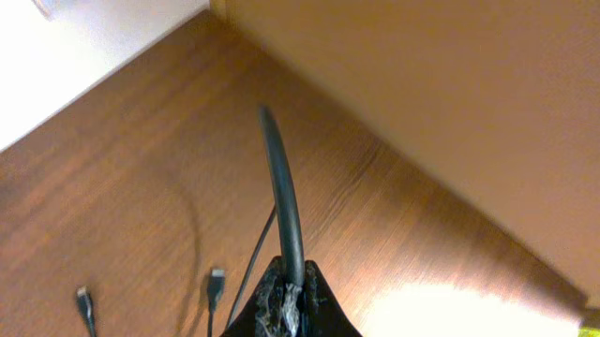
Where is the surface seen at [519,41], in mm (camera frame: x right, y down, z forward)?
(223, -126, 302)

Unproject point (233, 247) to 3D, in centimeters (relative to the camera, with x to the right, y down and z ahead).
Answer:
(-8.8, 11.1, 42.0)

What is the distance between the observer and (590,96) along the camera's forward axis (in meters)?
0.297

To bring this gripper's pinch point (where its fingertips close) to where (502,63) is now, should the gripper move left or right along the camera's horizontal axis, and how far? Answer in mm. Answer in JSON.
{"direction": "right", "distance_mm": 222}

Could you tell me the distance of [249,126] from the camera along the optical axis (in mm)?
488

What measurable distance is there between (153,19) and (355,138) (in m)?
0.384

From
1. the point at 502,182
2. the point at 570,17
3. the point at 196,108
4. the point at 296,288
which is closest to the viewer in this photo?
the point at 296,288

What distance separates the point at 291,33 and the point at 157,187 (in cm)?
31.6

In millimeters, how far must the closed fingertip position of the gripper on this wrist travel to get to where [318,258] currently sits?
349

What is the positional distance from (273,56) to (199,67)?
13.0 cm

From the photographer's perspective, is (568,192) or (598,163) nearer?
(598,163)

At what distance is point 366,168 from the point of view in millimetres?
490

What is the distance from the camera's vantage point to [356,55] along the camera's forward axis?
440 millimetres

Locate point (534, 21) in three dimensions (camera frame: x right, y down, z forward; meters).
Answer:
(0.223, -0.137, 0.282)

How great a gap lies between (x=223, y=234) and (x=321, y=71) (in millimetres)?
302

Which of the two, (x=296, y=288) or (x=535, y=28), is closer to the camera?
(x=296, y=288)

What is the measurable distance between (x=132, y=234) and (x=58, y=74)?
0.248m

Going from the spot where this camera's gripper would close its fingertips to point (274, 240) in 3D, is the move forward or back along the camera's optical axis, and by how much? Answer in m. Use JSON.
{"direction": "forward", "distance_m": 0.336}

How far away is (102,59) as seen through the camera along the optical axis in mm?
462

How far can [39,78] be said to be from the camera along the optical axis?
0.403m

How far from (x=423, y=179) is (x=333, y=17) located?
0.941ft

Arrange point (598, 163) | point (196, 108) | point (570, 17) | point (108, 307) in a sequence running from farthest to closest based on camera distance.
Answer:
point (196, 108), point (108, 307), point (598, 163), point (570, 17)

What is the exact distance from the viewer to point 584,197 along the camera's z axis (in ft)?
1.212

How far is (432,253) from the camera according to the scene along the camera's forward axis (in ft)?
1.494

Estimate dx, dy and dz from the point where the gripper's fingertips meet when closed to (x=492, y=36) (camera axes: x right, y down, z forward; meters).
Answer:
(0.203, -0.170, 0.218)

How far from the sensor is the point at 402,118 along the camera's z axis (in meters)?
0.464

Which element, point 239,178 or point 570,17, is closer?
point 570,17
